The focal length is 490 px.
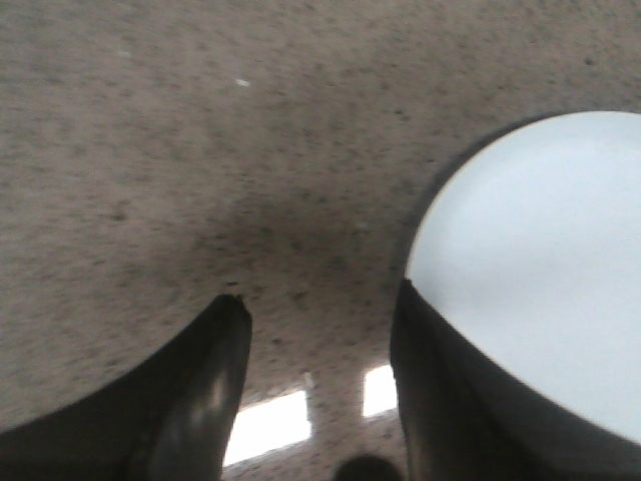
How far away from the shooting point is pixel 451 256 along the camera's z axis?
8.73 inches

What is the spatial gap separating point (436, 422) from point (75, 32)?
0.801ft

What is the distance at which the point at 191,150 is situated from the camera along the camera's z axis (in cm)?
23.6

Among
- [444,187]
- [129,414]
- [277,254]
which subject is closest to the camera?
[129,414]

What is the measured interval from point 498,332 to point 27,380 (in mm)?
215

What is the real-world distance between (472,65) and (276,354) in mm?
164

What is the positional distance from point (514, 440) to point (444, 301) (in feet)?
0.534

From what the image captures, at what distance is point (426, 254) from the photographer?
212 millimetres

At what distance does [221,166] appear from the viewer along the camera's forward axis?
0.771 feet

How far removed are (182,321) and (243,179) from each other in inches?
2.81

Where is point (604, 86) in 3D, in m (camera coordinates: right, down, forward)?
(0.134, -0.062, 0.234)

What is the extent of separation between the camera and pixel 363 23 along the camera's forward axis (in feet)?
0.792

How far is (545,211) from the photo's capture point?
0.226 meters

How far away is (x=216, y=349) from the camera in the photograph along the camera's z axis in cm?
9.7

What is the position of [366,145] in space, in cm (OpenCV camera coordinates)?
(2.1, -3.5, 23.5)

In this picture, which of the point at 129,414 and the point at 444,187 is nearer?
the point at 129,414

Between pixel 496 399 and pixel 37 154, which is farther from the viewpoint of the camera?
pixel 37 154

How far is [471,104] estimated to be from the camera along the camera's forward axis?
0.235m

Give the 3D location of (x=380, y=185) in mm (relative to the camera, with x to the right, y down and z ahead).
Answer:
(28, -15, 232)

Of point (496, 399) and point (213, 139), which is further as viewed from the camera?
point (213, 139)

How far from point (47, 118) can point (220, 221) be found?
9.8cm

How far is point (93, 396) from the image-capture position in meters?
0.076

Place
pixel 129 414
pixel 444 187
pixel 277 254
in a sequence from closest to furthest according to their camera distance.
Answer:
1. pixel 129 414
2. pixel 444 187
3. pixel 277 254
